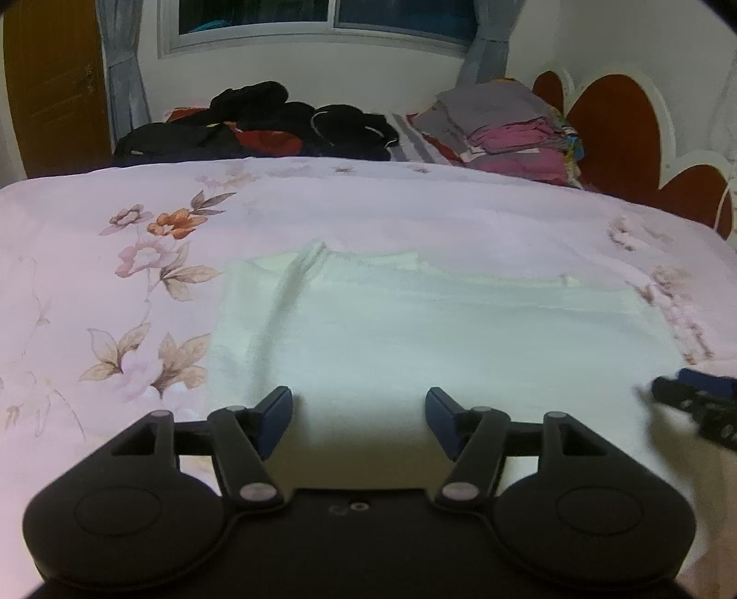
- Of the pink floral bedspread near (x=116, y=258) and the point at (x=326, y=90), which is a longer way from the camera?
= point at (x=326, y=90)
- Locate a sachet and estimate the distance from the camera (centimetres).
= Can't see any sachet.
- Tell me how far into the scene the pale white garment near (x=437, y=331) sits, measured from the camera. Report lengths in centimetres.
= 23.2
